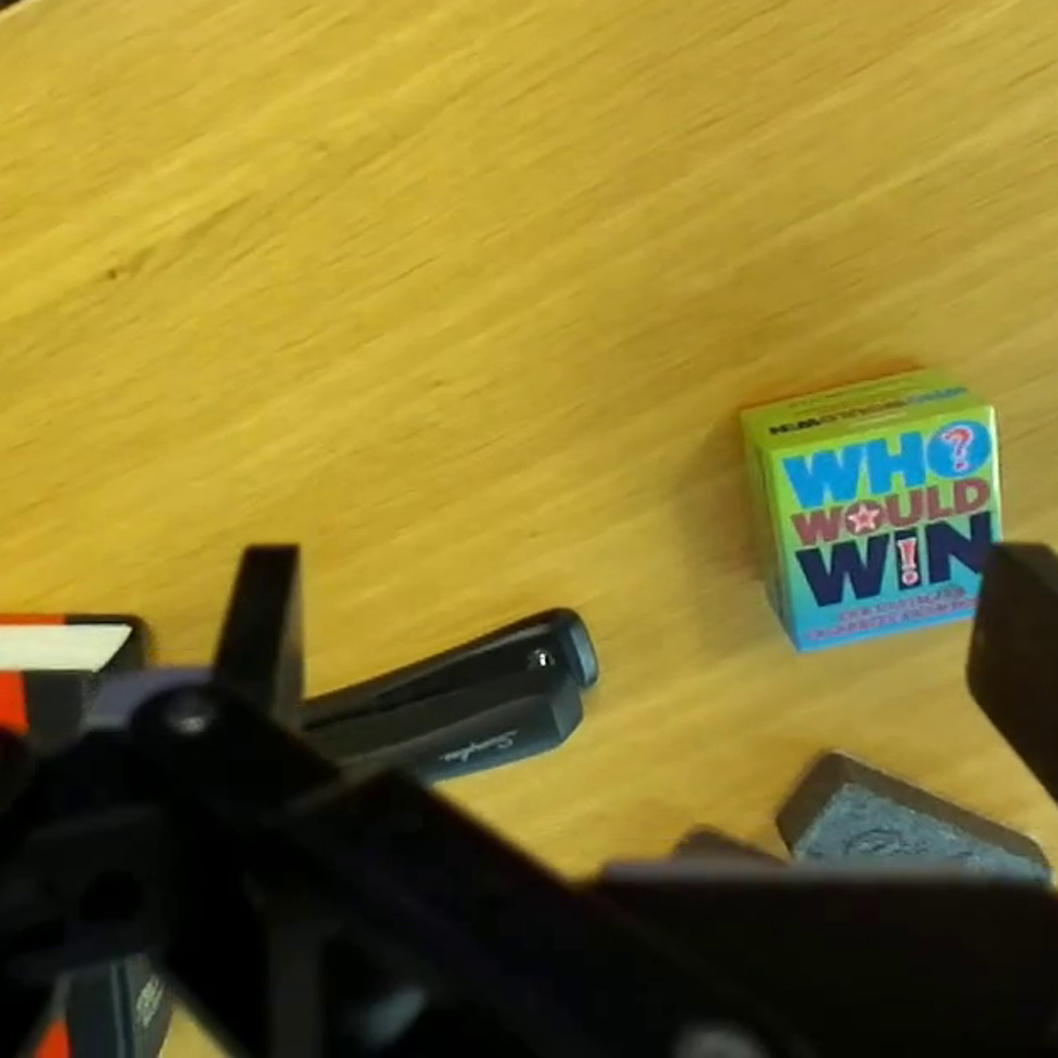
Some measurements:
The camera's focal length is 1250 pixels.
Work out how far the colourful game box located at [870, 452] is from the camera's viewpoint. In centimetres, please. 48.3
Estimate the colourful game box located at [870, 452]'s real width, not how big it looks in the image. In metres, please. 0.093
